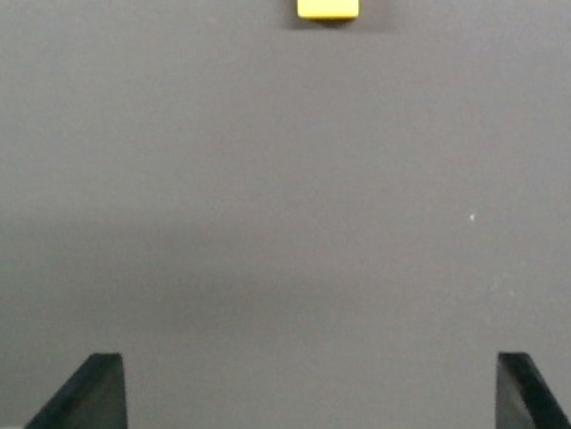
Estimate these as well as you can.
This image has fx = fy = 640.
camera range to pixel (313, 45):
56.2 cm.
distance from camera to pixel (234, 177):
60.1 cm.
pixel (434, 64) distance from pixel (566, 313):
27.3 cm.
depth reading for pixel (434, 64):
55.4 cm.
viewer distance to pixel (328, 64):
56.5 cm.
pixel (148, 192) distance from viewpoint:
61.4 cm.
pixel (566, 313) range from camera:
60.1 cm.
